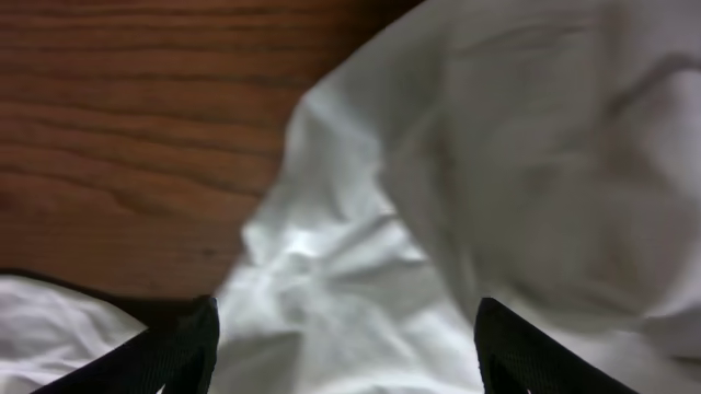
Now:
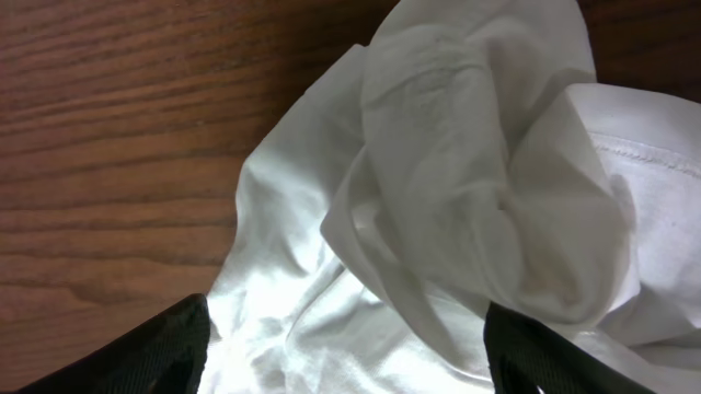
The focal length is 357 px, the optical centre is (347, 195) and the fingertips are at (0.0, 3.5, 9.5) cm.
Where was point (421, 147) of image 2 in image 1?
[507, 104]
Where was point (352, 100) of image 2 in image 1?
[433, 46]
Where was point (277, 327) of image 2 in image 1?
[306, 267]
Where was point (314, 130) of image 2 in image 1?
[385, 74]
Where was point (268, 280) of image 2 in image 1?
[307, 220]
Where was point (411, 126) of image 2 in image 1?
[500, 80]
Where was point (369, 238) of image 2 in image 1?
[423, 195]
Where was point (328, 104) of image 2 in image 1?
[404, 47]
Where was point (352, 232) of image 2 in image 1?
[411, 186]
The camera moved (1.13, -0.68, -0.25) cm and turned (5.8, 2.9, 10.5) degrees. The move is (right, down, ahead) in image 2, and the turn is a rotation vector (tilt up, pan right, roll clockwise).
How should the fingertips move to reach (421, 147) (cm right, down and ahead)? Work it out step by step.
In image 1: (507, 104)
Lens distortion: small
With the camera's turn undone = (507, 104) rotated by (-5.8, -2.9, -10.5) degrees = (467, 118)
Parallax in x = 467 − 421 = 46 px
Pixels from centre = 467 − 347 = 120 px
Depth = (focal length × move right − pixels from centre × move ahead) / parallax = (357 × 1.13 − 120 × (-0.25)) / 46 = (403.41 − (-30)) / 46 = 433.41 / 46 = 9.4 cm
Right of the camera = (x − centre x) × depth / focal length = (421 − 347) × 9.4 / 357 = 1.9 cm
Down from the camera = (y − centre y) × depth / focal length = (147 − 195) × 9.4 / 357 = -1.3 cm
Offset = (right, down, depth) − fingertips = (1.9, -1.3, 9.4) − (0.0, 3.5, 9.5) = (1.9, -4.8, -0.1) cm
Between the fingers? no
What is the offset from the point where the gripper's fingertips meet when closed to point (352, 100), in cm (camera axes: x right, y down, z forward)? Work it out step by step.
In image 1: (433, 46)
Lens distortion: small
With the camera's turn undone = (433, 46) rotated by (-5.8, -2.9, -10.5) degrees = (387, 77)
Parallax in x = 387 − 352 = 35 px
Pixels from centre = 387 − 347 = 40 px
Depth = (focal length × move right − pixels from centre × move ahead) / parallax = (357 × 1.13 − 40 × (-0.25)) / 35 = (403.41 − (-10)) / 35 = 413.41 / 35 = 11.8 cm
Right of the camera = (x − centre x) × depth / focal length = (352 − 347) × 11.8 / 357 = 0.2 cm
Down from the camera = (y − centre y) × depth / focal length = (100 − 195) × 11.8 / 357 = -3.1 cm
Offset = (right, down, depth) − fingertips = (0.2, -3.1, 11.8) − (0.0, 3.5, 9.5) = (0.2, -6.6, 2.3) cm
Between the fingers? no
